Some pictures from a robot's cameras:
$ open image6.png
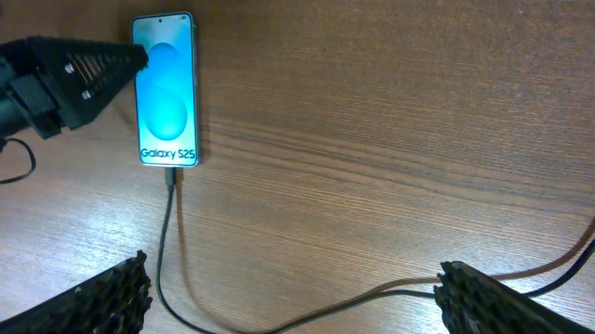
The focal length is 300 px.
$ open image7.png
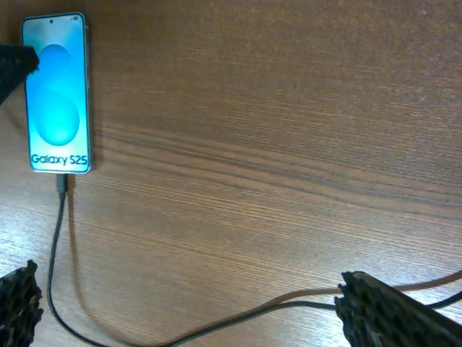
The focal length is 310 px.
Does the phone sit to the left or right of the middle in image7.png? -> left
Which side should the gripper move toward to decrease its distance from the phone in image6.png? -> left
